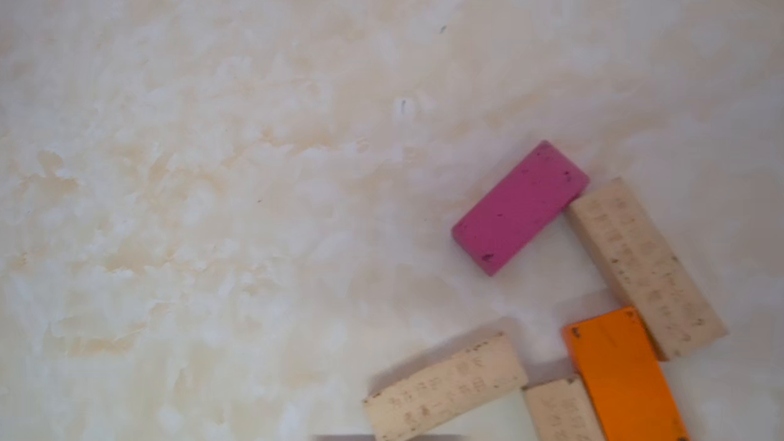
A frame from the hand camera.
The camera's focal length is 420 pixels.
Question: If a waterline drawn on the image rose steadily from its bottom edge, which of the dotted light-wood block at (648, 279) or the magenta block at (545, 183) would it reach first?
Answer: The dotted light-wood block

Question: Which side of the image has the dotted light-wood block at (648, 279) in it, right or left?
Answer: Right

